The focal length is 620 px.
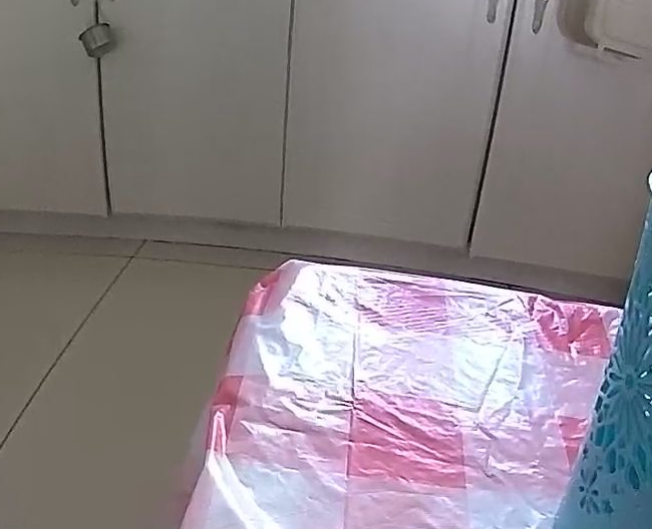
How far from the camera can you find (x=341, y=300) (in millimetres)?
373

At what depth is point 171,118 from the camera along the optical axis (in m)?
1.15

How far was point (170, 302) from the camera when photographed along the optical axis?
44.36 inches

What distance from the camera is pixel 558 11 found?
37.19 inches

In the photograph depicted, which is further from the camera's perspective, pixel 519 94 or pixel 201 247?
pixel 201 247

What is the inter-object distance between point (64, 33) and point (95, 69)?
0.333 ft

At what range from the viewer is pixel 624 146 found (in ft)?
3.41

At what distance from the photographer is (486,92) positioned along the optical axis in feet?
3.43

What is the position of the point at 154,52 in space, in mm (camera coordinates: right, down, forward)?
(-313, -409, 1084)

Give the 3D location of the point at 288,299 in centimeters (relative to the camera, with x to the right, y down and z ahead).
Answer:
(-2.2, 2.0, 36.8)

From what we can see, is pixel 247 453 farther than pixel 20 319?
No

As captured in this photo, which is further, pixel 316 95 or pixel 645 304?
pixel 316 95

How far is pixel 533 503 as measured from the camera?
0.25 m

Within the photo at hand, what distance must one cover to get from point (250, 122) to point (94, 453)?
25.75 inches

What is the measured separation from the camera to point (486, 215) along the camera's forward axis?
1.17 m

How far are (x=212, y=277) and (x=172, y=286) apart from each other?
0.270 ft

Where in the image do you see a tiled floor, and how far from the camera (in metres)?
[25, 357], 0.972 metres

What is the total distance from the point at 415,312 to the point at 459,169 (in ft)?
2.65
